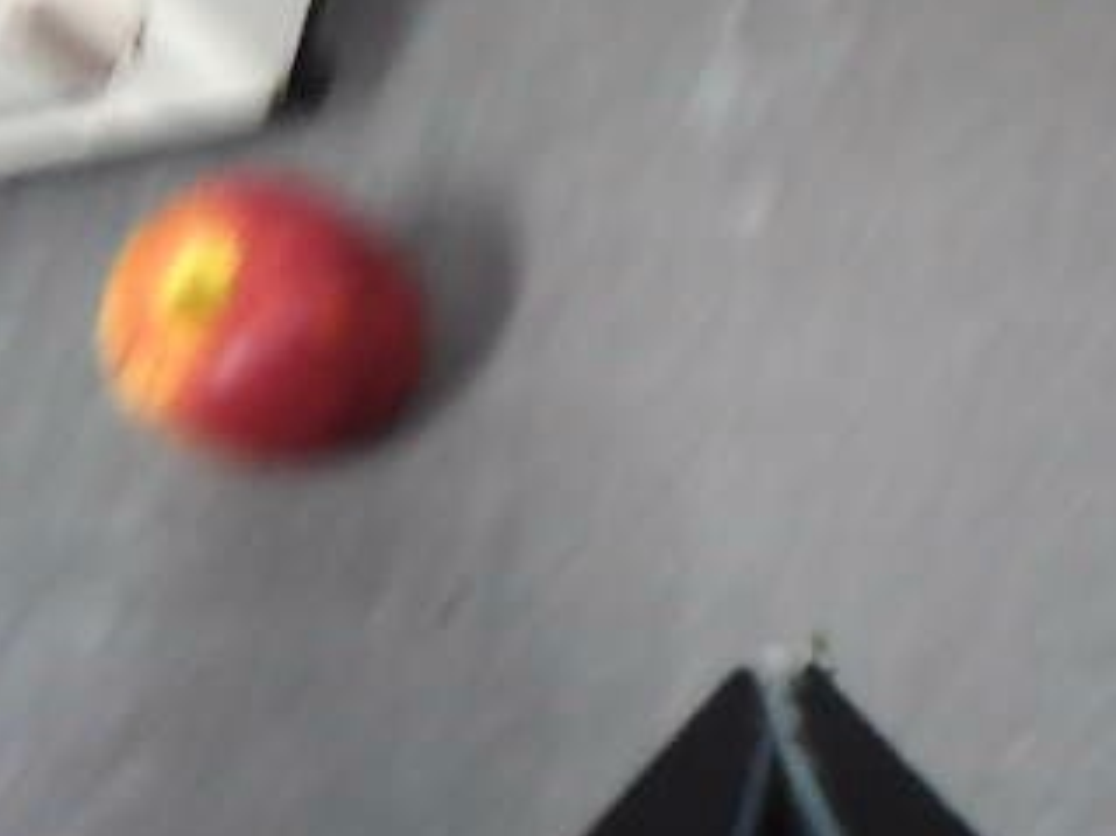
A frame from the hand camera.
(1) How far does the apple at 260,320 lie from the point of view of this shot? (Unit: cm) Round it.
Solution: Around 37 centimetres.
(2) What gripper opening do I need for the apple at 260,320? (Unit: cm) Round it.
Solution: Best guess: 8 centimetres.
